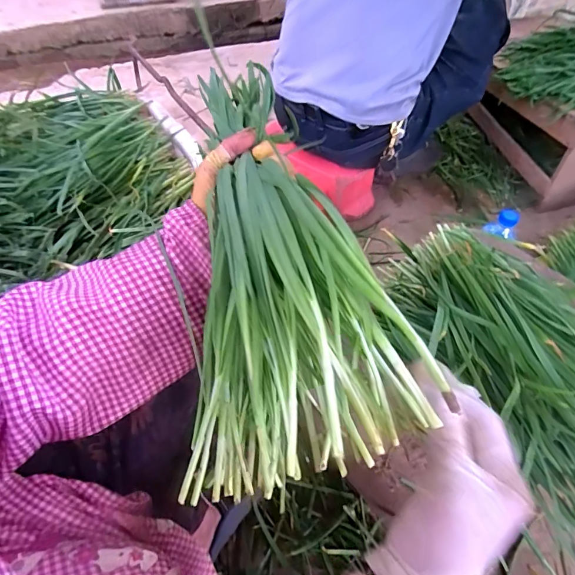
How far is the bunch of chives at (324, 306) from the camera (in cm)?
31.4
